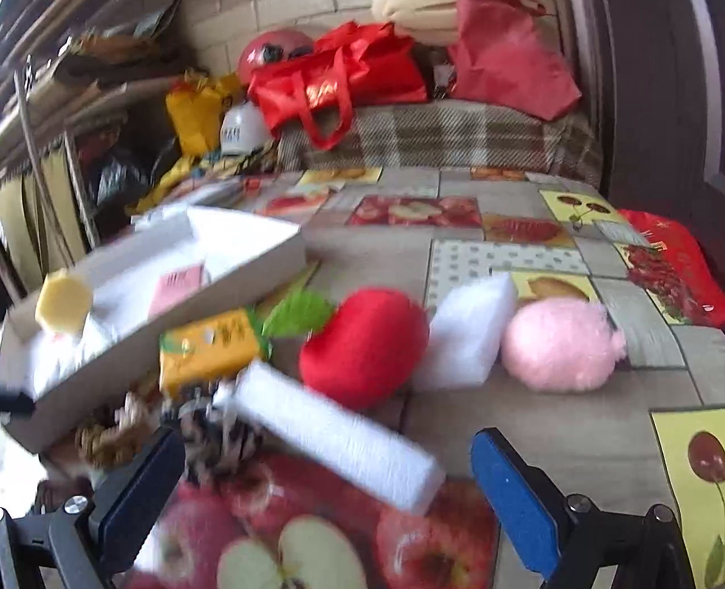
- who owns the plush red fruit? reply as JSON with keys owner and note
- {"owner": null, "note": "can't tell who owns it from a photo"}
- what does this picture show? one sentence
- A gripper's view of a fruit-patterned tabletop with soft toys, white foam pieces and an open white box, with red bags and clutter behind.
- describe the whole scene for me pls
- A gripper with blue-padded fingers is over a table covered in a fruit-print patchwork cloth. In front of it are a white foam bar, a plush red fruit with a green leaf, a fuzzy pink ball-like toy, another white block and a yellow-orange packet, next to an open white box. Red bags, a plaid-covered surface and a cluttered rack are in the background.
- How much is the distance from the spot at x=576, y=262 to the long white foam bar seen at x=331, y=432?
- Approx. 295 millimetres
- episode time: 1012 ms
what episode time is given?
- The episode time is 1012 ms.
